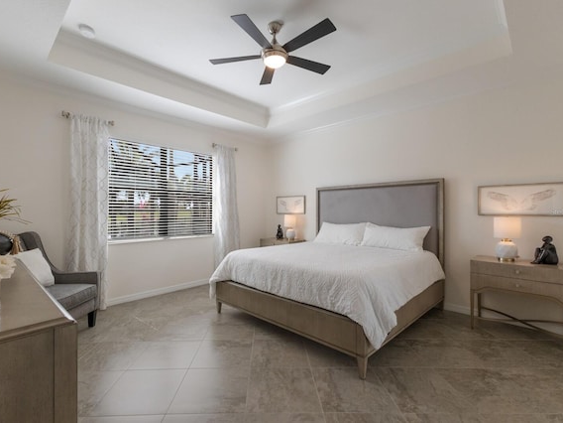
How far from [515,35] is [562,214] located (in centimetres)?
180

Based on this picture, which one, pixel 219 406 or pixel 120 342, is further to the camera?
pixel 120 342

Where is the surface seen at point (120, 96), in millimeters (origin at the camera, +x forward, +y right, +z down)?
(3290, -2038, -1444)

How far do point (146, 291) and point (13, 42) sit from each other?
3094 mm

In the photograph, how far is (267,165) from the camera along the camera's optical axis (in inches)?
221

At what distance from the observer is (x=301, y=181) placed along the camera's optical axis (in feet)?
16.5

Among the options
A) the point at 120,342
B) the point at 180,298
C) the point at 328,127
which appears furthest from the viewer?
the point at 328,127

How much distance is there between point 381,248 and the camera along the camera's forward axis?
3492 millimetres

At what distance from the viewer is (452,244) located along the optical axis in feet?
11.3

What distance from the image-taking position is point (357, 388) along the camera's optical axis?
1.94 m

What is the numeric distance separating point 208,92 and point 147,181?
5.14ft

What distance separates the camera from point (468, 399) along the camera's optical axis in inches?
72.7

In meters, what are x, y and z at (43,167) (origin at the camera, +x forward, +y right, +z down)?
(2.96, -2.75, -0.51)

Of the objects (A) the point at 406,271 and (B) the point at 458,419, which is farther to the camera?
(A) the point at 406,271

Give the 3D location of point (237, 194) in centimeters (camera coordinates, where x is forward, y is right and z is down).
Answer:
(503, -85, -33)

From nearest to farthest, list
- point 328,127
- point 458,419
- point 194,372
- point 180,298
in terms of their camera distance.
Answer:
point 458,419
point 194,372
point 180,298
point 328,127

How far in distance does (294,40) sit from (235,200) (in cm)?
305

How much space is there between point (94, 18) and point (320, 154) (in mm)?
3455

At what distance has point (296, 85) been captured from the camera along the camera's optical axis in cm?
368

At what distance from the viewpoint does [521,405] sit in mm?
1800

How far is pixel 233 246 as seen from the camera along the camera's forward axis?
481cm

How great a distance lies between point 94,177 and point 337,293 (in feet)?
10.4

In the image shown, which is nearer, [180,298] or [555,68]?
[555,68]
